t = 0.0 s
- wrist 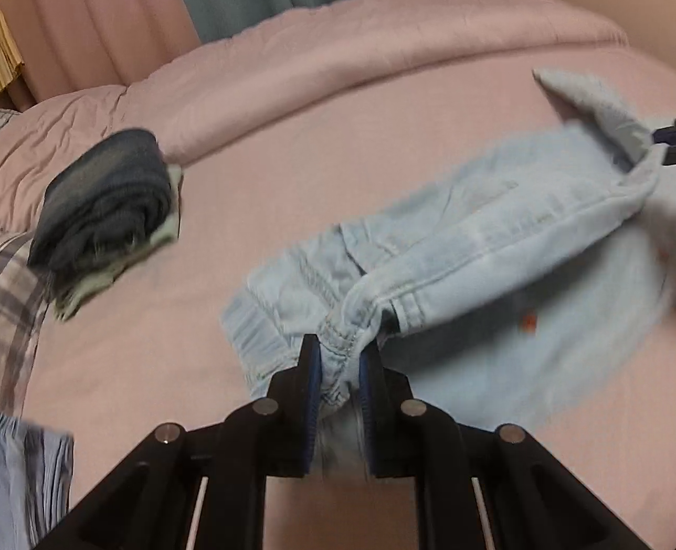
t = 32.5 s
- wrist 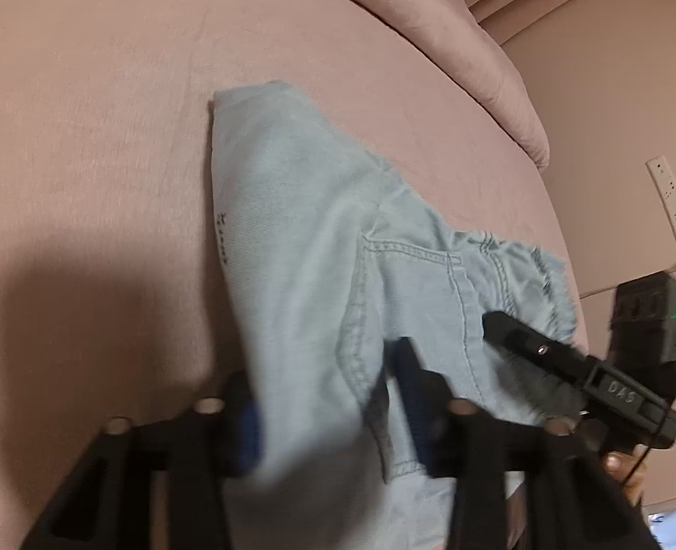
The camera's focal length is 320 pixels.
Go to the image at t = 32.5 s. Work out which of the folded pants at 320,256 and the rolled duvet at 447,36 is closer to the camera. The closer one is the folded pants.
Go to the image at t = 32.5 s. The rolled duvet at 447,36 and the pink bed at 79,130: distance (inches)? The distance is about 19.1 in.
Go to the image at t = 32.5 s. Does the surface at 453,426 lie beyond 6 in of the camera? No.
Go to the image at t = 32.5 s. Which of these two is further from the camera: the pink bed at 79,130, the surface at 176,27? The surface at 176,27.
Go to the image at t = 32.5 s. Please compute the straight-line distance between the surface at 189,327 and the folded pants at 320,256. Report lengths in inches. About 2.2 in, straight-line.
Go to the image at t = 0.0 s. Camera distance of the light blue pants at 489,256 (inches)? 4.4 in or so.
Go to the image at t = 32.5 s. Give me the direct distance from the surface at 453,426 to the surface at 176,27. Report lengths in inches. Straight line: 9.1 in.
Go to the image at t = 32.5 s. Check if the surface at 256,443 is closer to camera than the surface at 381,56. Yes.
